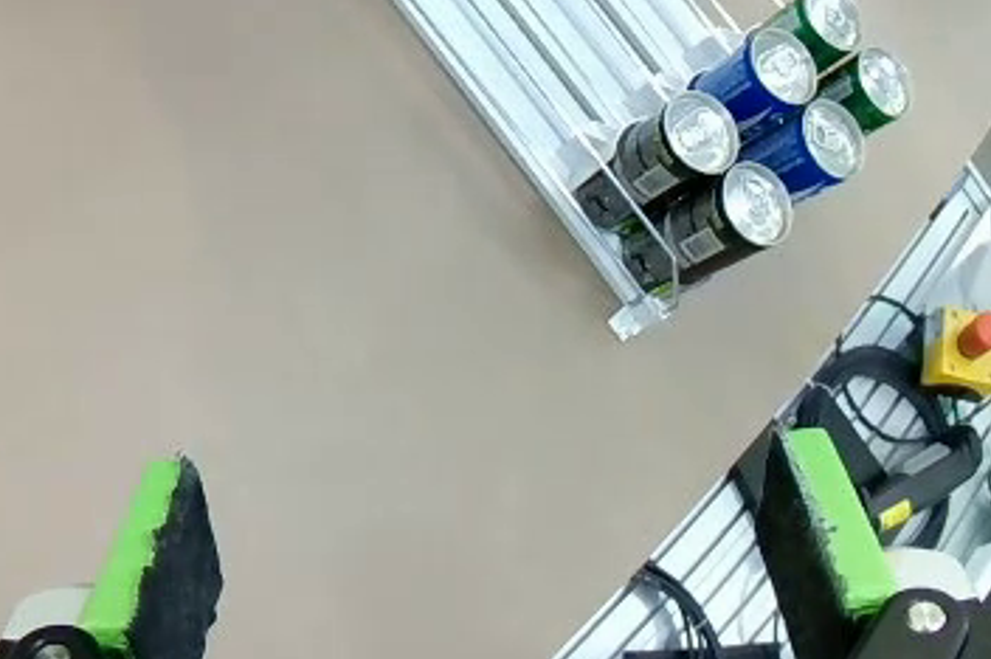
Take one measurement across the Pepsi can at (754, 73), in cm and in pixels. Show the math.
Real size: about 5.0 cm
Opposite edges: (736, 51), (787, 114)
Size in pixels = sqrt((787 - 736)^2 + (114 - 51)^2) = 81 px
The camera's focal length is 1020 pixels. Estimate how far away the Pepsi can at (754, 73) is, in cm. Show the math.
Distance from the camera = focal length * real size / size in pixels = 1020 * 5.0 / 81 = 63.0 cm
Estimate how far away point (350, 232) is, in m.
0.616
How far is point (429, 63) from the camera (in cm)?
67.5
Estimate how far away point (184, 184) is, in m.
0.590
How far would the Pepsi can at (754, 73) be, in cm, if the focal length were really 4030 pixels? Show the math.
Distance from the camera = focal length * real size / size in pixels = 4030 * 5.0 / 81 = 248.8 cm
